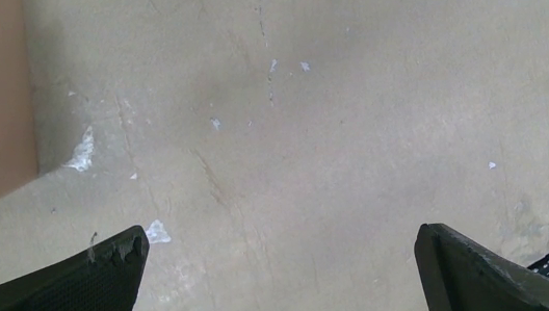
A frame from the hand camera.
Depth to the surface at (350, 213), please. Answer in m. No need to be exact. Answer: about 0.33 m
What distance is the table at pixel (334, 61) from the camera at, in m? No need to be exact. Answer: about 0.31 m
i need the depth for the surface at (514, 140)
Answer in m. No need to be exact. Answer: about 0.33 m
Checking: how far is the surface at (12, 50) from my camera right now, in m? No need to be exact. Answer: about 0.26 m
